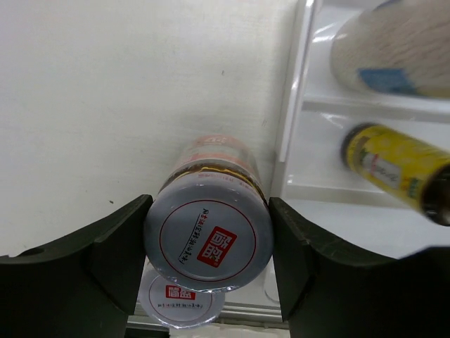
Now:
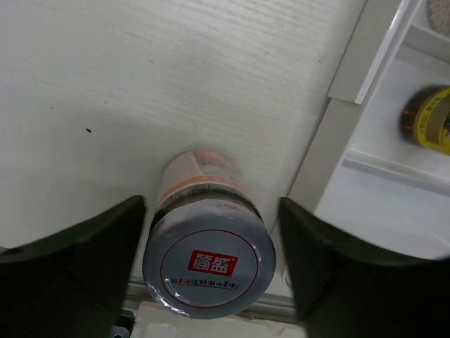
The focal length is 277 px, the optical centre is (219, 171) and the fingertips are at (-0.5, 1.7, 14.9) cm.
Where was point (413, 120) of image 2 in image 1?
[346, 156]
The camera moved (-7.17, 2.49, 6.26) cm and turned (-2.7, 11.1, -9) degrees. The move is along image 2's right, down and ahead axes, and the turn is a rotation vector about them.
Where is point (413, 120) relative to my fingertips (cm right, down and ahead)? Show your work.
In image 1: (346, 156)
Lens distortion: small
With the camera's turn undone = (346, 156) rotated by (2.7, -11.1, 9) degrees = (288, 159)
Parallax in x = 288 − 413 = -125 px
Pixels from centre = 288 − 219 = 69 px
Depth = (focal length × move right − pixels from centre × move ahead) ÷ parallax = (277 × (-7.17) − 69 × 6.26) ÷ (-125) = (-1986.09 − 431.94) ÷ (-125) = -2418.03 ÷ (-125) = 19.3 cm
Right of the camera ≈ 13.6 cm
Down from the camera ≈ -3.7 cm
Offset = (right, down, depth) − fingertips = (13.6, -3.7, 19.3) − (-0.5, 1.7, 14.9) = (14.1, -5.4, 4.4) cm
Between the fingers? no
